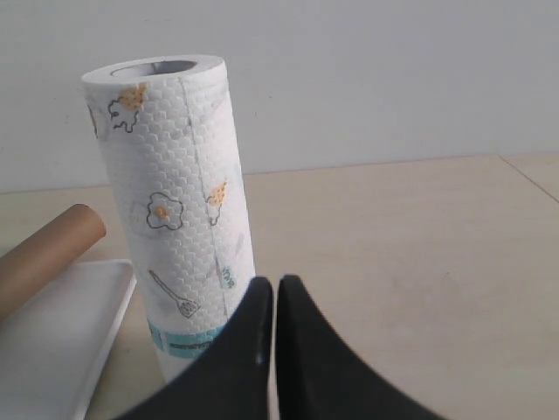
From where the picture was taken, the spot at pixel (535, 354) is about 13.6 inches away.
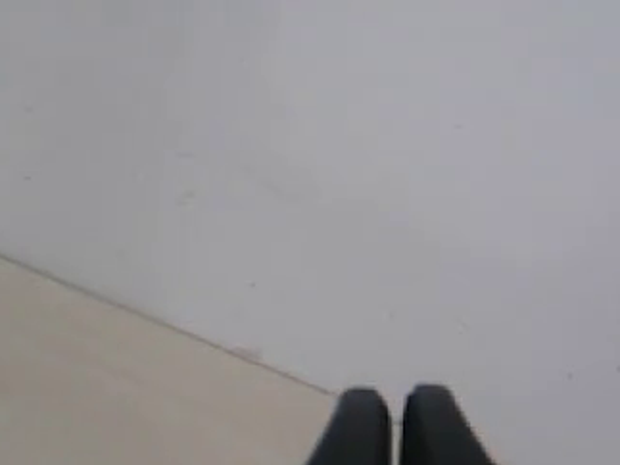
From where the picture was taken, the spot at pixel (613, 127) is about 20.5 inches away.
